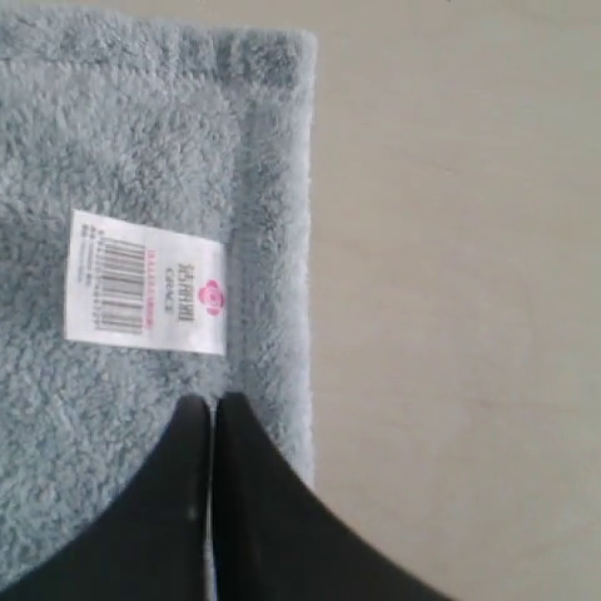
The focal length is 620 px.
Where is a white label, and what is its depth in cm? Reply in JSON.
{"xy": [147, 287], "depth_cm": 15.3}
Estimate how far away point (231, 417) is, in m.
0.104
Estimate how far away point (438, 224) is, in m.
0.177
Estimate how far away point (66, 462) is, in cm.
15.0
